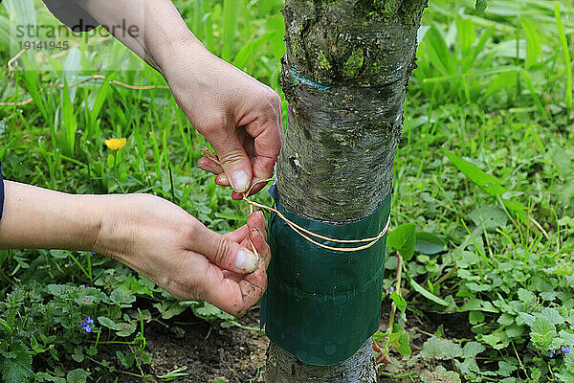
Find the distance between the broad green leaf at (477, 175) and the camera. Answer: Around 110.7 centimeters.
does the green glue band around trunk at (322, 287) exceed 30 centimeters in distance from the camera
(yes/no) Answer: Yes.
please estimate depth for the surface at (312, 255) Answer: Roughly 81.8 centimeters.
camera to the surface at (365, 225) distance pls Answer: Around 82.3 centimeters.
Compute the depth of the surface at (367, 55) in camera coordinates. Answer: Estimated at 73.5 centimeters.
